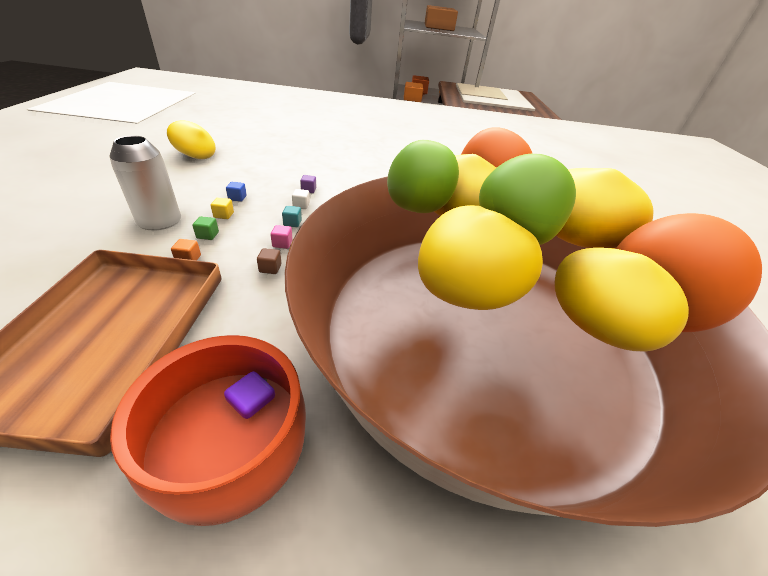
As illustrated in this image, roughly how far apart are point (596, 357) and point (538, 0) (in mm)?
3111

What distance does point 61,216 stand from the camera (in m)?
0.615

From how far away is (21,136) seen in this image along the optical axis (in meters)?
0.839

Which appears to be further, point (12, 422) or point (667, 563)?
point (12, 422)

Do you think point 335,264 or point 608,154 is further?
point 608,154

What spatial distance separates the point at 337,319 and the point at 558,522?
1.059 feet

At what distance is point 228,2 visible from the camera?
2.660 metres

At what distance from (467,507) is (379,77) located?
3248mm

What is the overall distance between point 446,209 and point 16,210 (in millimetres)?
743

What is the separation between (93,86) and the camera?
1179mm

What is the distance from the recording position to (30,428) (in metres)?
0.344

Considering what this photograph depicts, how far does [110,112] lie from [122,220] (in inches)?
24.48

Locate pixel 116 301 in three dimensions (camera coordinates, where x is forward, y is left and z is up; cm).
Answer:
(47.6, 36.1, -1.8)

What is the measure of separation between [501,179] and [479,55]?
10.175 feet

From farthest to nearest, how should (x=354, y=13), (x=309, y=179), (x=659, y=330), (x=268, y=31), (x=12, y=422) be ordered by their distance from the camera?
(x=268, y=31) → (x=354, y=13) → (x=309, y=179) → (x=12, y=422) → (x=659, y=330)

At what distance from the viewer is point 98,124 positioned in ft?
3.081

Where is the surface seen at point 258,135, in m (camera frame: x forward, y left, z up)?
(0.993, 0.353, 0.429)

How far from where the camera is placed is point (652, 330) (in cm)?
25.8

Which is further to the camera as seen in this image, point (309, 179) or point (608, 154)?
point (608, 154)

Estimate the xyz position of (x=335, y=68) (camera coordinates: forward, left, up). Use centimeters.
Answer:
(290.2, 39.9, 180.4)

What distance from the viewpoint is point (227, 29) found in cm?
277.1

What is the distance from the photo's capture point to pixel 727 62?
268.4 cm

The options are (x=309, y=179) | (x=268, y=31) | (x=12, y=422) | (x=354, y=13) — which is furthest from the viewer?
(x=268, y=31)
